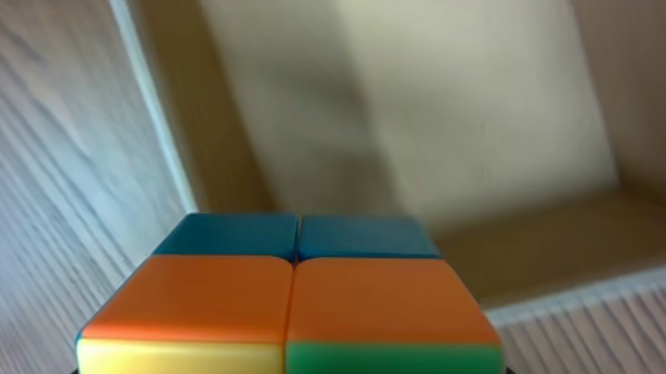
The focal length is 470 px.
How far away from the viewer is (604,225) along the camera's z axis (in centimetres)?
22.9

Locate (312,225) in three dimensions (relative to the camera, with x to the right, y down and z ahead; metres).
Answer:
(-0.004, 0.008, 0.094)

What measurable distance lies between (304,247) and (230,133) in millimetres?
171

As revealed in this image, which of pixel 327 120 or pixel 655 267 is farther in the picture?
pixel 327 120

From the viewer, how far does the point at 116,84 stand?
27.0 cm

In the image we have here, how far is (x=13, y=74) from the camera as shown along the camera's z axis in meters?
0.27

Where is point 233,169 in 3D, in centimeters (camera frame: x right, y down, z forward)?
(-5.0, -0.9, 22.8)

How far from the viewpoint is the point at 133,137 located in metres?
0.28

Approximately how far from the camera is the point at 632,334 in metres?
0.27

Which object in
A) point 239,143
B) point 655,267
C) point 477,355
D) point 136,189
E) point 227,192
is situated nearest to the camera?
point 477,355

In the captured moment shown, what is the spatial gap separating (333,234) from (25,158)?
0.28 metres

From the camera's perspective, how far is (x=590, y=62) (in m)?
0.24

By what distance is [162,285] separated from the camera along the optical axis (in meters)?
0.07

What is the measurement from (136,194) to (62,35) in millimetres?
106

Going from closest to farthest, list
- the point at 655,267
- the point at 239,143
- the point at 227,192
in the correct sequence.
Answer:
the point at 655,267
the point at 227,192
the point at 239,143

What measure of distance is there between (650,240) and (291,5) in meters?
0.20

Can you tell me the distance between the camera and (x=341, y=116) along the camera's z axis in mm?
263

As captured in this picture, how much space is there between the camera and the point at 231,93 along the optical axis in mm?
262

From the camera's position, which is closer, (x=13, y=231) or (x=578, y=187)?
(x=578, y=187)

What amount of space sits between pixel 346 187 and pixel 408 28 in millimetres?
93

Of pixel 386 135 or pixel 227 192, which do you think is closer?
pixel 227 192

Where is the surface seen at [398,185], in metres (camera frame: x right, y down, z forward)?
(0.036, -0.001, 0.269)

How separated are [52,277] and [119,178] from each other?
8.6 centimetres
